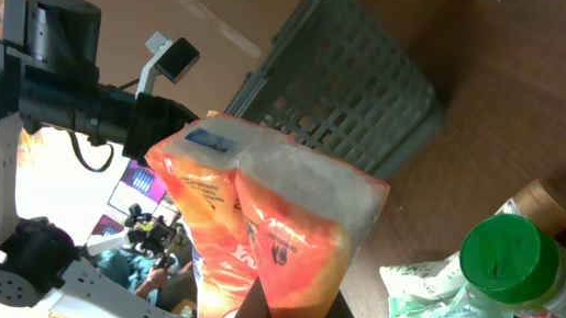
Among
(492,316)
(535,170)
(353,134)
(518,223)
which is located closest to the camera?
(518,223)

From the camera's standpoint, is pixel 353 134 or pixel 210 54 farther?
pixel 210 54

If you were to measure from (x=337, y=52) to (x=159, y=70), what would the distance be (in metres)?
0.24

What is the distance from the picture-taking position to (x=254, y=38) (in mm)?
879

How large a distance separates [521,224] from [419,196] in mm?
255

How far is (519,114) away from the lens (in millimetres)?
444

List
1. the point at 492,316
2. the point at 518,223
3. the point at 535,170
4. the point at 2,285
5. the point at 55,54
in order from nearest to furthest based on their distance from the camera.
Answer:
the point at 518,223 < the point at 492,316 < the point at 55,54 < the point at 535,170 < the point at 2,285

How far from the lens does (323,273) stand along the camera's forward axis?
0.07 metres

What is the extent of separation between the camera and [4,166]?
0.40 metres

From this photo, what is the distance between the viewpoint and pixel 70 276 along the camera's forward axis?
474 mm

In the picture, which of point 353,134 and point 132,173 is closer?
point 353,134

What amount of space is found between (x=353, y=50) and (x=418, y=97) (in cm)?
13.3

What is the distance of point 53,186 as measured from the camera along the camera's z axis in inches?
106.55

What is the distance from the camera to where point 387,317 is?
439 mm

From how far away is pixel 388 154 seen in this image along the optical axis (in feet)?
1.96

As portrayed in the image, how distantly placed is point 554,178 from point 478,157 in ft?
0.36

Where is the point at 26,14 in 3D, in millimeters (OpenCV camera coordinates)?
(-225, -127, 318)

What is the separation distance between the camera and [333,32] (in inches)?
19.13

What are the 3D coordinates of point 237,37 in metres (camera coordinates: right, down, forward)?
(-0.109, -0.296, 0.876)

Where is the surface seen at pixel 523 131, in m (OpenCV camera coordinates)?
(0.292, -0.034, 0.422)

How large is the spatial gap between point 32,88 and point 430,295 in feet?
1.46

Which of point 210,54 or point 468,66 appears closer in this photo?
point 468,66

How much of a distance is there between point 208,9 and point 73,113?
583mm
